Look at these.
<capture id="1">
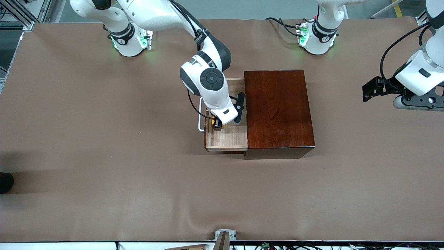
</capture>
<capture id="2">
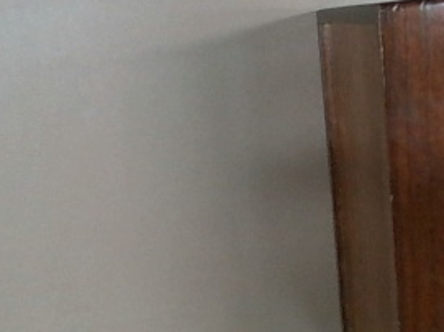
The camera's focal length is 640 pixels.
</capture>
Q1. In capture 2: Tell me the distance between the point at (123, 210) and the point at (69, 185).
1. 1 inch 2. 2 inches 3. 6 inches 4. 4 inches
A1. 2

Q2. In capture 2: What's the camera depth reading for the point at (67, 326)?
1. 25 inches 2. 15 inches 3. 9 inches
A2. 1

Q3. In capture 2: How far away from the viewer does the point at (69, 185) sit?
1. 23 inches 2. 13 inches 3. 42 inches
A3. 1

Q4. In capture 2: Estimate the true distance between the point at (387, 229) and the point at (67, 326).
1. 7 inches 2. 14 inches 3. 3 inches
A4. 2

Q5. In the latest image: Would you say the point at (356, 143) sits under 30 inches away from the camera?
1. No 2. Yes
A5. 2

